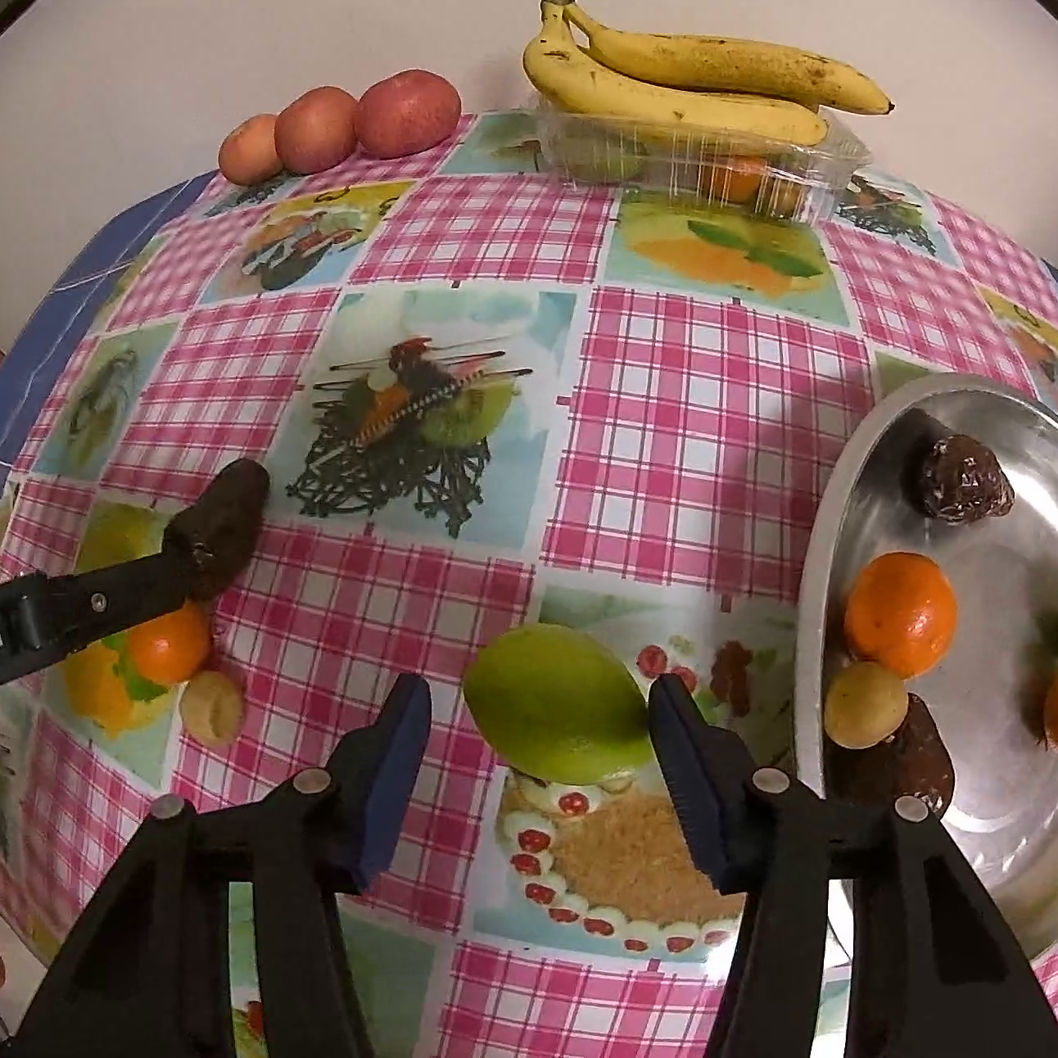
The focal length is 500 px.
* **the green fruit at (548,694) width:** 3.8cm
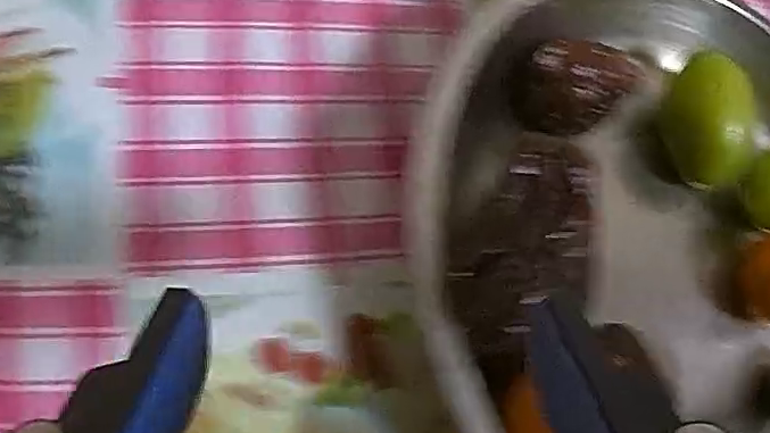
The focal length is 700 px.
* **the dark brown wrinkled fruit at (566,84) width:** 4.2cm
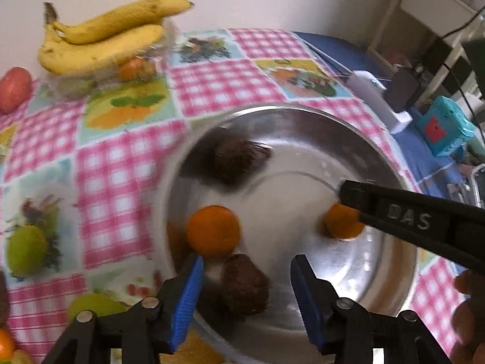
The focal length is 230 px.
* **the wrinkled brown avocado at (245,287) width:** 3.3cm
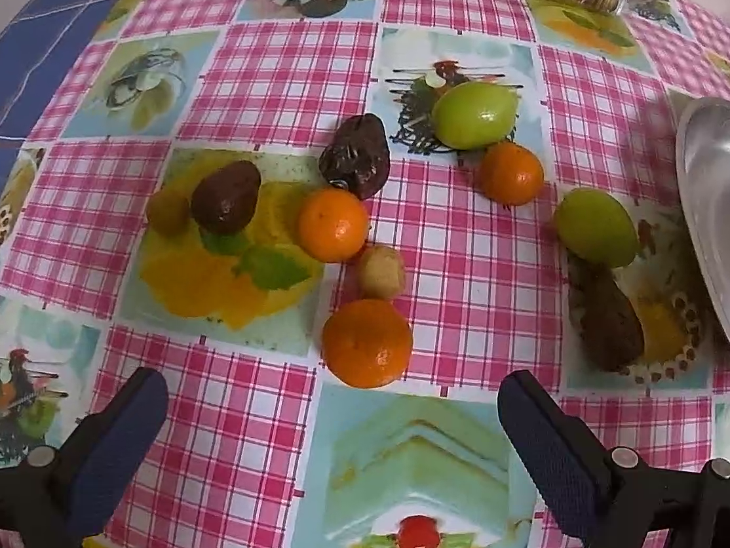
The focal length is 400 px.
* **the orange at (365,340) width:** 4.0cm
